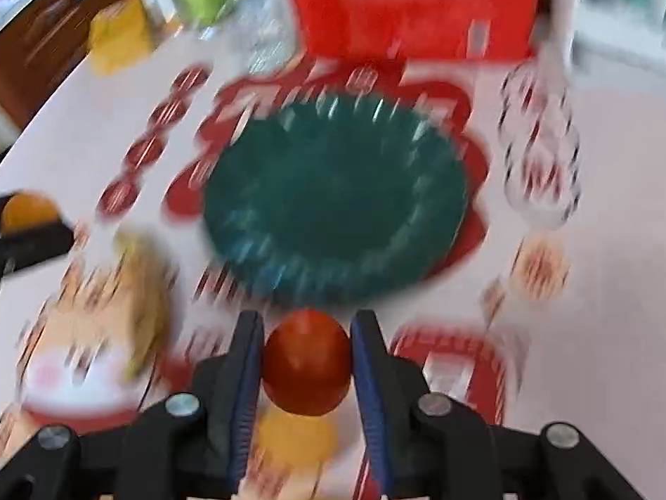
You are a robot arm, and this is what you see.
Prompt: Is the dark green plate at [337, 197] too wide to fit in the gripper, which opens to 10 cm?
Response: yes

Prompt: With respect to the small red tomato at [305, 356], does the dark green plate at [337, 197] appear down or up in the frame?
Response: up

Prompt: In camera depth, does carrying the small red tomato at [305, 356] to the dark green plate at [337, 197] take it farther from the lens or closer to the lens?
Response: farther

